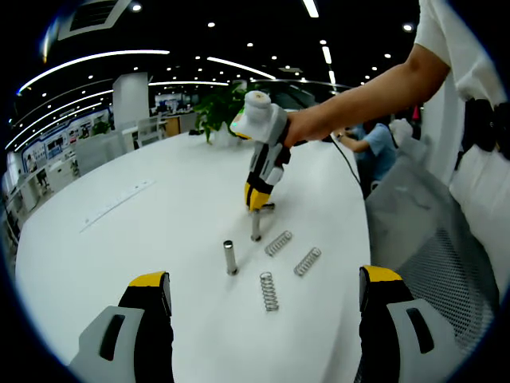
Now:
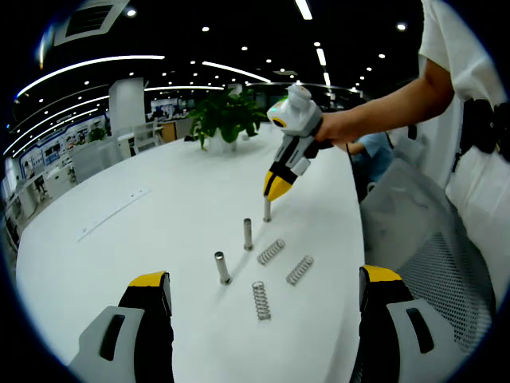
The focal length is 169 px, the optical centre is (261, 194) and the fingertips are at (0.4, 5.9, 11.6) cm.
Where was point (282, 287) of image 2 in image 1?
[290, 278]
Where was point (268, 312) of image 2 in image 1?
[276, 303]
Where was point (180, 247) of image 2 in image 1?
[185, 239]
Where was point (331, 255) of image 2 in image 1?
[337, 248]
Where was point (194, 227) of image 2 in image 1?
[199, 218]
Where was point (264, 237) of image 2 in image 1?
[272, 228]
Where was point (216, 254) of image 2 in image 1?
[225, 243]
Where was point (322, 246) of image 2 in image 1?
[329, 239]
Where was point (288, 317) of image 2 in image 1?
[295, 309]
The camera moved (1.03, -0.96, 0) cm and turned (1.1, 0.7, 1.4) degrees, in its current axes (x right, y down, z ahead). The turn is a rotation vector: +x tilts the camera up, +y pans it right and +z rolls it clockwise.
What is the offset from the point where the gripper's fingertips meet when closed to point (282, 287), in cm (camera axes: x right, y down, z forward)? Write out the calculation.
In image 1: (290, 278)
Lens distortion: too large to triangulate
Depth ≈ 20.8 cm
Right of the camera ≈ 2.9 cm
Down from the camera ≈ 12.9 cm
Offset = (right, down, depth) − fingertips = (2.9, 12.9, 20.8) − (0.4, 5.9, 11.6) = (2.5, 7.0, 9.2) cm
Between the fingers? no
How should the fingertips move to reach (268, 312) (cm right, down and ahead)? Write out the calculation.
In image 1: (276, 303)
Lens distortion: too large to triangulate
Depth ≈ 17.5 cm
Right of the camera ≈ 0.8 cm
Down from the camera ≈ 14.7 cm
Offset = (right, down, depth) − fingertips = (0.8, 14.7, 17.5) − (0.4, 5.9, 11.6) = (0.4, 8.8, 5.9) cm
Between the fingers? no
